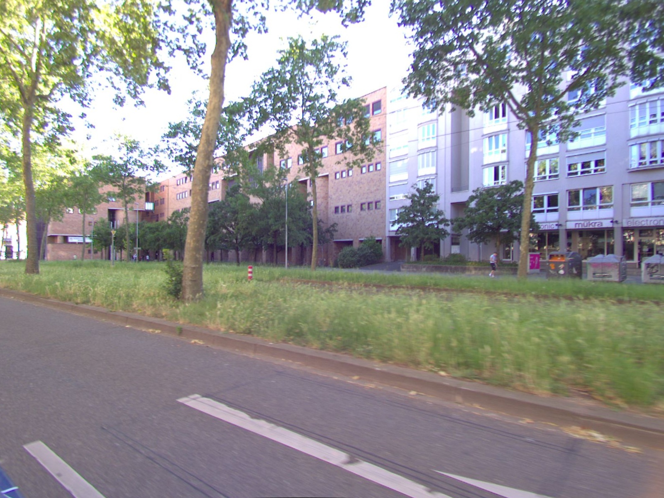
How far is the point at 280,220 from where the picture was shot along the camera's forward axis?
4064cm

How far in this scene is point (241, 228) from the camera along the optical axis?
138ft

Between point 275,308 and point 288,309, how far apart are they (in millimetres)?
343

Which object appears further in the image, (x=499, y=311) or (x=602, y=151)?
(x=602, y=151)

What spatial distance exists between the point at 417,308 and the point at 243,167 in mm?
28064

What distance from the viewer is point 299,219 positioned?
42.6 m

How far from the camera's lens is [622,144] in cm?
3098

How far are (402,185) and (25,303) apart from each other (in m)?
39.0

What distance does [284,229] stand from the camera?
42245mm

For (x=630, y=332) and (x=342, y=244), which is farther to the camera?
(x=342, y=244)

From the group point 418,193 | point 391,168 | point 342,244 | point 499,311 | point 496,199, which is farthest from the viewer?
point 342,244

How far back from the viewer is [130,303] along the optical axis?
32.8ft

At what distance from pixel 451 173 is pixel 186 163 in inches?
994

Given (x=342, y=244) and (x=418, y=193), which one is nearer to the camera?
(x=418, y=193)

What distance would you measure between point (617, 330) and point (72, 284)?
13754 mm

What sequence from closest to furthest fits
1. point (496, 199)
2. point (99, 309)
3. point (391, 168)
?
point (99, 309) → point (496, 199) → point (391, 168)

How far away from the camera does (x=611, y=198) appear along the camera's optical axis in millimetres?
32823

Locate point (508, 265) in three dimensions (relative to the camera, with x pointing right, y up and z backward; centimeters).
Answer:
(1362, -124, -3315)

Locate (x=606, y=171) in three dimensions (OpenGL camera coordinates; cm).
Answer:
(2419, 668, -3835)

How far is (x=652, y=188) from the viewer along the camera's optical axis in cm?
2983

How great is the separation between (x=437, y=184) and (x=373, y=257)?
33.2 ft

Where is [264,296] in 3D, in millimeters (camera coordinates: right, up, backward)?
(-1657, -1136, -10055)

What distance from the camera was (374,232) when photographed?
4899 centimetres
